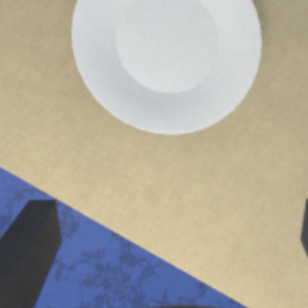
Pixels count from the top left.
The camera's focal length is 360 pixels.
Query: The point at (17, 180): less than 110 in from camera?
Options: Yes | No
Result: Yes
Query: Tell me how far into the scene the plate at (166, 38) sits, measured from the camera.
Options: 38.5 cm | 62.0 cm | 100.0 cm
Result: 38.5 cm
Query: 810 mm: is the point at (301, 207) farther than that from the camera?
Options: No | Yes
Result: No
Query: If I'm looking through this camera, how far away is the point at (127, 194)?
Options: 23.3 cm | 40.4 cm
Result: 40.4 cm
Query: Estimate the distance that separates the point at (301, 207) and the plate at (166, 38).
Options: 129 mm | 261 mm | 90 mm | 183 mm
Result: 261 mm
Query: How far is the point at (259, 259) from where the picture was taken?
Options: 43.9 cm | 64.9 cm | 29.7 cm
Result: 43.9 cm
